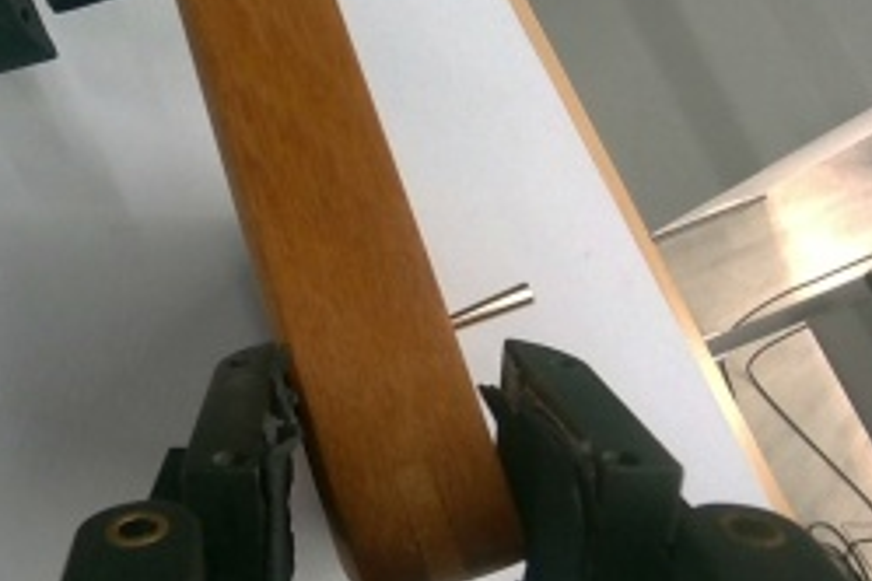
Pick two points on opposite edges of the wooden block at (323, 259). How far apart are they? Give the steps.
True size ≈ 2.3 cm
Edges: (262, 279), (419, 230)
Apparent size = √((419 - 262)² + (279 - 230)²) = 164 px
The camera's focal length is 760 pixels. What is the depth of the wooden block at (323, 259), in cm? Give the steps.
Depth = focal length × true size / apparent size = 760 × 2.3 / 164 = 10.7 cm
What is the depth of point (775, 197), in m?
2.521
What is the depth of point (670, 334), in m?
0.400
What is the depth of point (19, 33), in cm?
16.2
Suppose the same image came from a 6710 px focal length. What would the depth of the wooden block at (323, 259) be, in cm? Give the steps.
Depth = focal length × true size / apparent size = 6710 × 2.3 / 164 = 94.1 cm
